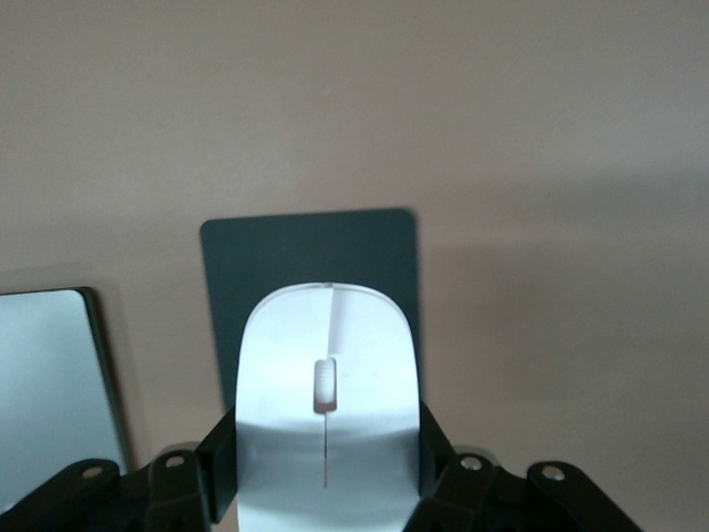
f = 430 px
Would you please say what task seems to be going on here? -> The gripper seems to be picking up or placing a computer mouse.
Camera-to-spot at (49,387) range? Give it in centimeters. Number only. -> 35.6
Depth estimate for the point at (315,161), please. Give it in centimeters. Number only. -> 30.8
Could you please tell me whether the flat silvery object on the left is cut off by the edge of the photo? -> Yes, it is only partly in view.
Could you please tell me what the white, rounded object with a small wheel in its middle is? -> A computer mouse
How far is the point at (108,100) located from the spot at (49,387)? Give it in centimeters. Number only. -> 23.9
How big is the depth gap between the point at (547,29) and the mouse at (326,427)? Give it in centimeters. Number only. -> 15.0
